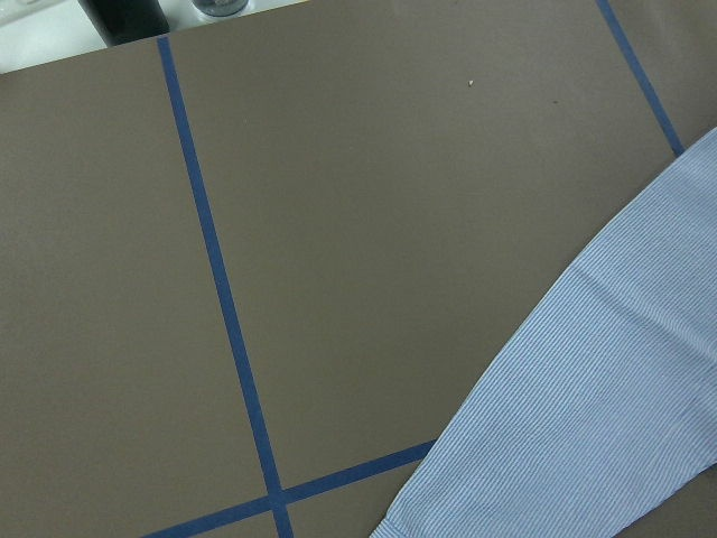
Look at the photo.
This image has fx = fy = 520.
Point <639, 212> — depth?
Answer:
431 millimeters
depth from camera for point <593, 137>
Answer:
451 millimeters
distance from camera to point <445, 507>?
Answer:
368 millimeters
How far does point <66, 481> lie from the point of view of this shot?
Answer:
368 millimeters
